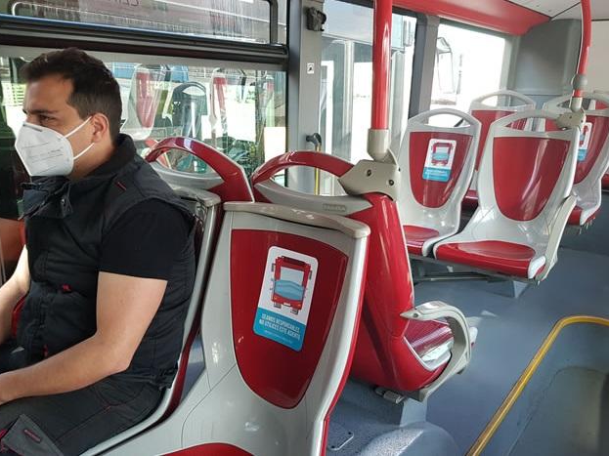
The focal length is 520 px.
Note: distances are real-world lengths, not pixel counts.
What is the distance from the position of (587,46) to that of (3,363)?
3452mm

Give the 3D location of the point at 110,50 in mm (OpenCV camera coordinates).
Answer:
(-875, -805, 2342)

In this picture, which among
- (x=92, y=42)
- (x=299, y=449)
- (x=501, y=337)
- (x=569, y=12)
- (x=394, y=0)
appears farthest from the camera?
(x=569, y=12)

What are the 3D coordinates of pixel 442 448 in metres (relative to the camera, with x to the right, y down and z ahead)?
(0.50, 0.80, 1.88)

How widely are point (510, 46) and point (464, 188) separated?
3693 mm

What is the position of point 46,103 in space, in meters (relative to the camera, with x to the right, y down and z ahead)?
(-0.66, -0.32, 1.31)

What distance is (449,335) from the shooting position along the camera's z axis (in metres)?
1.98

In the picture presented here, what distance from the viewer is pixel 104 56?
2.33m

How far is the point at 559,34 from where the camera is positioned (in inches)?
235

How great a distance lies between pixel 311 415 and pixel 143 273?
1.67 feet

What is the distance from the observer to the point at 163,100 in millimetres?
2831

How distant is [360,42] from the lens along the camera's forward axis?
13.5 ft

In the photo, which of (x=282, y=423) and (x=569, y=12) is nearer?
(x=282, y=423)

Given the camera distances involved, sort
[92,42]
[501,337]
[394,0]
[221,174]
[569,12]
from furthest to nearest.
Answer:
1. [569,12]
2. [394,0]
3. [501,337]
4. [92,42]
5. [221,174]

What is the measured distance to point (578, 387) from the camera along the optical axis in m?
3.19

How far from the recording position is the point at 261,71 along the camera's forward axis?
130 inches

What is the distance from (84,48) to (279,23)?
1.39m

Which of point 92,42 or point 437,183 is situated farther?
point 437,183

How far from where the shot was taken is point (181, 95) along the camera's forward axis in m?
2.91

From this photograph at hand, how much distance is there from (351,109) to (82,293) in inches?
133

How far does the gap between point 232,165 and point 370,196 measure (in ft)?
1.52

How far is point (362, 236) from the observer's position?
1121mm
